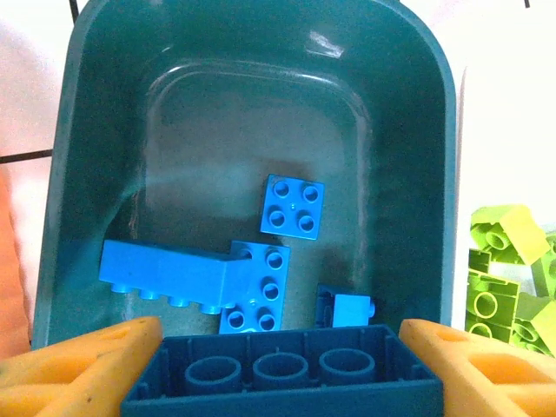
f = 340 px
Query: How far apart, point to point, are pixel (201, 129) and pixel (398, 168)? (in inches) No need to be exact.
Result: ~5 inches
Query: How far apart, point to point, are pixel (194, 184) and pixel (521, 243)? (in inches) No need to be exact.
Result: ~7 inches
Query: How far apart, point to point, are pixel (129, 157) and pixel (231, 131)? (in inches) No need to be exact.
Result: ~2 inches
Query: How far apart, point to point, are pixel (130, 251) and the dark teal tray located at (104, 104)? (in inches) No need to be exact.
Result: ~3 inches
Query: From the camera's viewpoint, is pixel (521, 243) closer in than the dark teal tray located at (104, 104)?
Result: no
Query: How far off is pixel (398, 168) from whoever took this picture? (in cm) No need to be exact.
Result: ~19 centimetres
